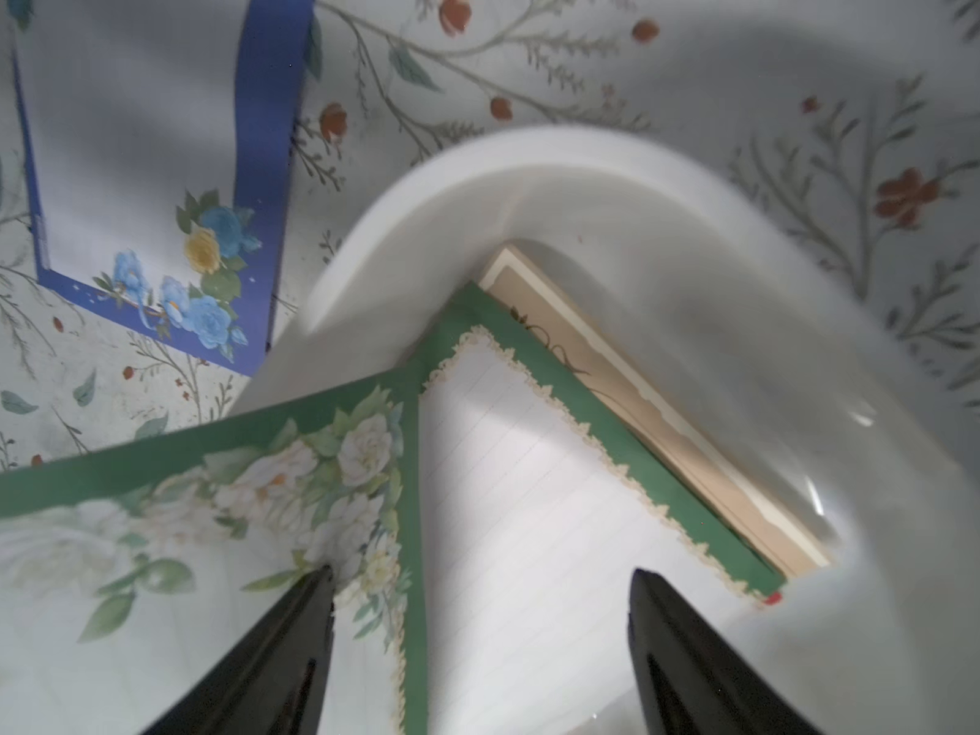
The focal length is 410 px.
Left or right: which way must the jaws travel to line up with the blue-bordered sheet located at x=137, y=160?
left

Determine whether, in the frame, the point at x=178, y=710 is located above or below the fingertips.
below

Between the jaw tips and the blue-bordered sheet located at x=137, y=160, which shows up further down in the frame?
the jaw tips

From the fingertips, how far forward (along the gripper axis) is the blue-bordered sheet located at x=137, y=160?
12.5cm

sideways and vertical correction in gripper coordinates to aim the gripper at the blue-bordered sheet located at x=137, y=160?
left by 14.7cm, then up by 8.1cm

